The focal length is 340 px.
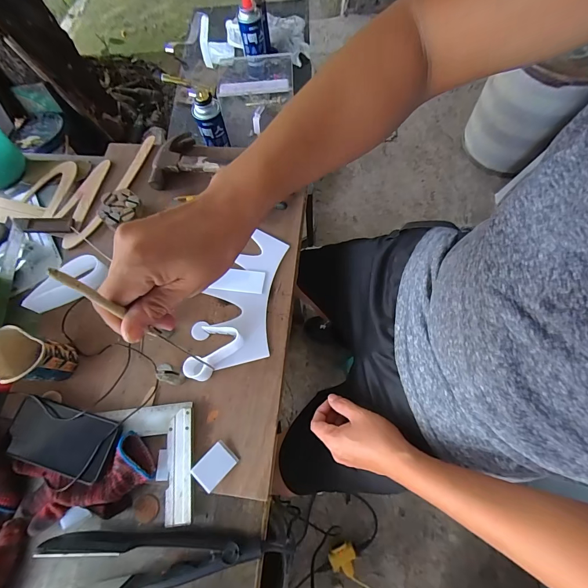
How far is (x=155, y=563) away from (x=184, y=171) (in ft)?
2.039

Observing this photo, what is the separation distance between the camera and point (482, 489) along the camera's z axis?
354 mm

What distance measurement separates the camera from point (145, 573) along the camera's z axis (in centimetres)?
43.9

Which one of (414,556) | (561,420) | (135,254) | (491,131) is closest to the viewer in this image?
(135,254)

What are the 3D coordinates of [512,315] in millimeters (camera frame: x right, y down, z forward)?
(181, 18, 280)

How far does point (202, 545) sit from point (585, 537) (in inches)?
15.83

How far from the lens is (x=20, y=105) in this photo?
1.285 metres

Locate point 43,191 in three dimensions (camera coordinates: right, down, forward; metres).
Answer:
(-0.513, -0.211, 0.689)

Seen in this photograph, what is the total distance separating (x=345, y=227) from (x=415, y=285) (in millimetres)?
1043

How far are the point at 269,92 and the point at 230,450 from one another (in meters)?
0.669

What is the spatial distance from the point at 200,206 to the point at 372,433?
336 mm

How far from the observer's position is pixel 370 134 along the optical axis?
1.090 ft

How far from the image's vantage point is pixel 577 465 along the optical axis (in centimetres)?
29.6

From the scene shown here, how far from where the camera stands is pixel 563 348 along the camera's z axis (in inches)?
9.90

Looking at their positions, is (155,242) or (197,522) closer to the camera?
(155,242)

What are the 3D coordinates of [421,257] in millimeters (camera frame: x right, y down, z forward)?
(184, -53, 484)

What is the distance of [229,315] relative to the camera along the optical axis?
1.795ft

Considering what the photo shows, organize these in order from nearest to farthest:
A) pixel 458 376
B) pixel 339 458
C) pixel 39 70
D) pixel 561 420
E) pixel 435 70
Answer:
pixel 561 420 < pixel 435 70 < pixel 458 376 < pixel 339 458 < pixel 39 70

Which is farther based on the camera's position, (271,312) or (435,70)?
(271,312)

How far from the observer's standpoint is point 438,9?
0.878ft

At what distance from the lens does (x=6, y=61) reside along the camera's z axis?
1.179 meters

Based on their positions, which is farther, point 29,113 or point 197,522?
point 29,113

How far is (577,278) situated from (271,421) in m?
0.388
